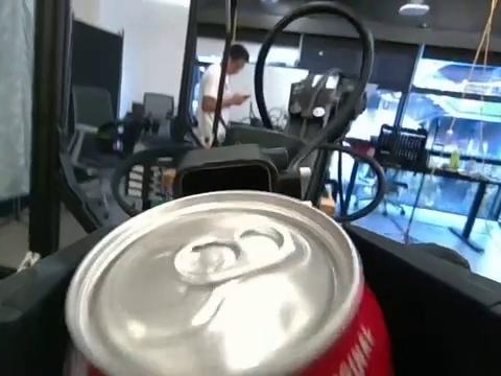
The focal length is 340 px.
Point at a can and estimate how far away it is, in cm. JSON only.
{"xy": [216, 291], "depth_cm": 6.9}
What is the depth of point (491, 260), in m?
3.26
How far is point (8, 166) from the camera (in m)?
2.59
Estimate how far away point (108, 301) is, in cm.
6.9
